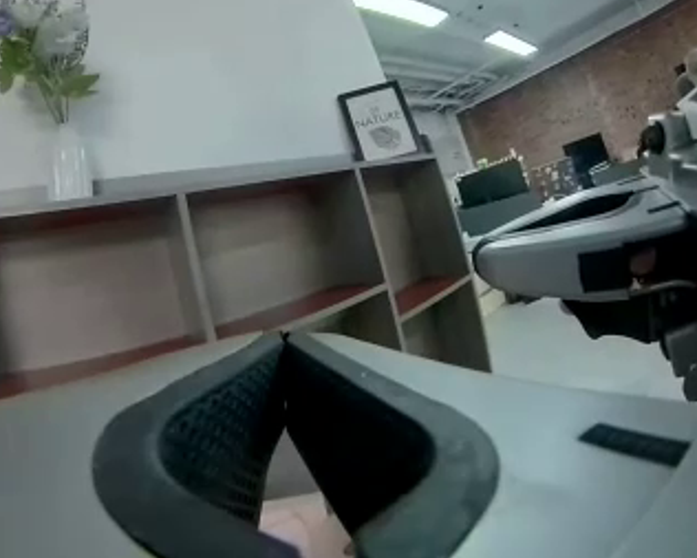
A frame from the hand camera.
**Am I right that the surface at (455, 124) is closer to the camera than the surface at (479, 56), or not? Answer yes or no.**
no

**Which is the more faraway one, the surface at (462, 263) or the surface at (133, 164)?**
the surface at (462, 263)

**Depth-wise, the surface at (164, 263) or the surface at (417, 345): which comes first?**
the surface at (164, 263)

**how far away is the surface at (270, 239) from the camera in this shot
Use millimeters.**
approx. 651 mm

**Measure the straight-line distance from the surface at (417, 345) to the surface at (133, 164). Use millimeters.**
approx. 769 mm

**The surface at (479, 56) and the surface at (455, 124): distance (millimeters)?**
approx. 1274 mm

